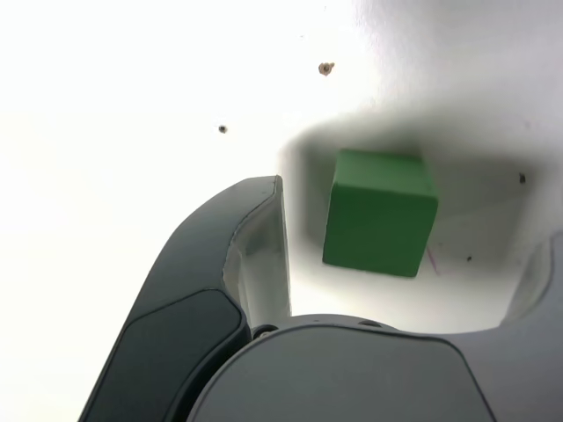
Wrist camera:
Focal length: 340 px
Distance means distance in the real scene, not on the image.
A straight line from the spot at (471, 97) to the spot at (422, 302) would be 11.4 centimeters long.
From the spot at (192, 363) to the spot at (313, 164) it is 12.3 centimeters.
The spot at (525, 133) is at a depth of 14.1 centimeters.
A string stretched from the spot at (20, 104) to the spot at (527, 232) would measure 27.1 centimeters.
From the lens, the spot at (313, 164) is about 16.9 centimeters away.
